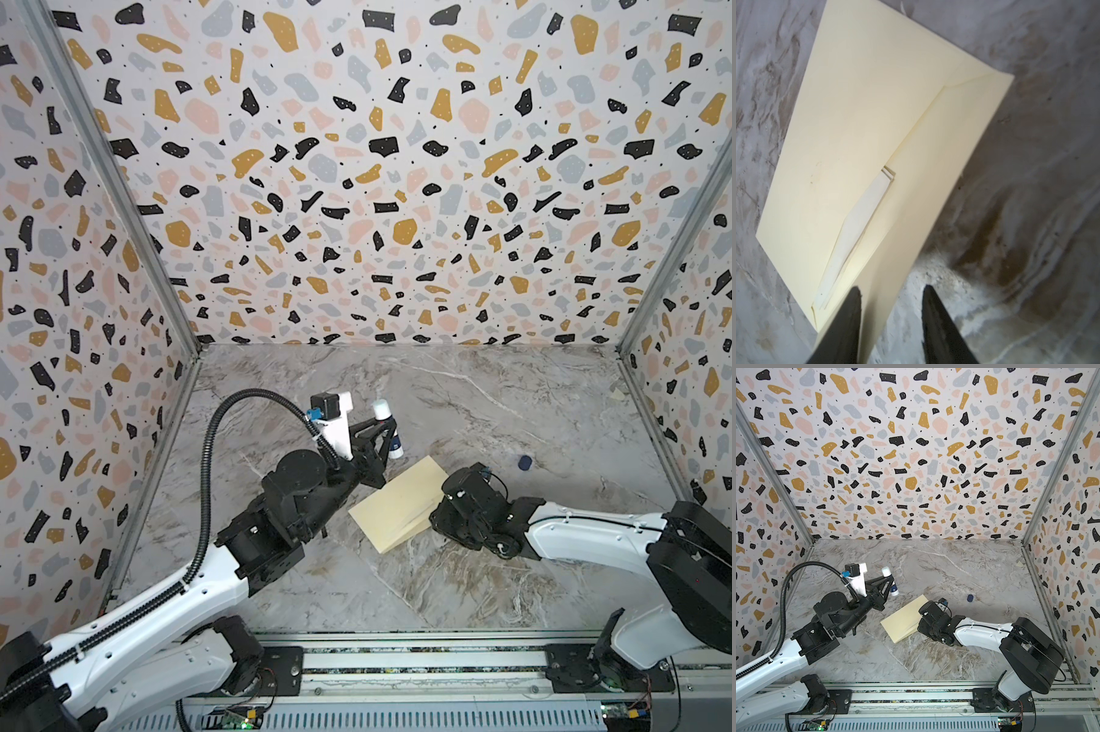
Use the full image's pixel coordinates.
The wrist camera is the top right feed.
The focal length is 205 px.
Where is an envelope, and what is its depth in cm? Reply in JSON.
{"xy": [857, 120], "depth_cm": 12.3}
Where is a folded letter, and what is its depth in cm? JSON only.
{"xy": [862, 217], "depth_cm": 13.0}
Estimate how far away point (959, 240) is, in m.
0.103
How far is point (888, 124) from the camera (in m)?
0.112
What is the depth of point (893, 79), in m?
0.108
